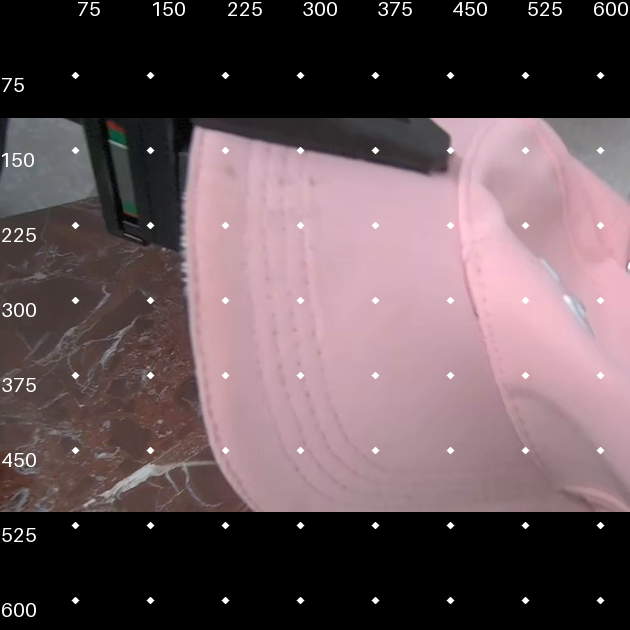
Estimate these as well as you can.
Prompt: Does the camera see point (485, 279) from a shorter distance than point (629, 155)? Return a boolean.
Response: True

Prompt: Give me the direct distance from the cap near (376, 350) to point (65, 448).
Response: 11.8 in.

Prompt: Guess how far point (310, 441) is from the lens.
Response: 4.1 in.

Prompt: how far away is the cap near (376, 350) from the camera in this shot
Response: 4.3 in.

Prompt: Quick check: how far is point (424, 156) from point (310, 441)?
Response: 3.5 in.

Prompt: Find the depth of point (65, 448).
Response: 12.9 in.

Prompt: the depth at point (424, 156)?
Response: 5.2 in.

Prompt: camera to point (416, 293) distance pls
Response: 4.5 in.

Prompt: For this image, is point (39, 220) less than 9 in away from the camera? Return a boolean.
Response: False

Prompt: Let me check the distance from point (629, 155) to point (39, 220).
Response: 28.3 in.

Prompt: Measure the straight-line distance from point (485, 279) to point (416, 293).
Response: 0.9 in.

